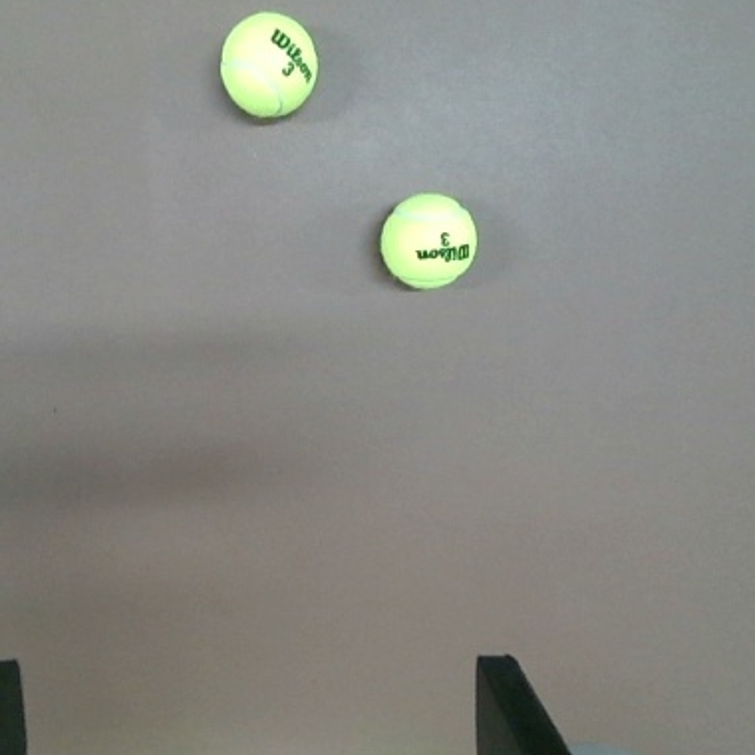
distance from camera to the tennis ball @ (267,54), in centimeters?
Close to 51.1 cm.
From what the wrist cam shows, up or down to be dead-on the tennis ball @ (267,54)?
Camera frame says up.
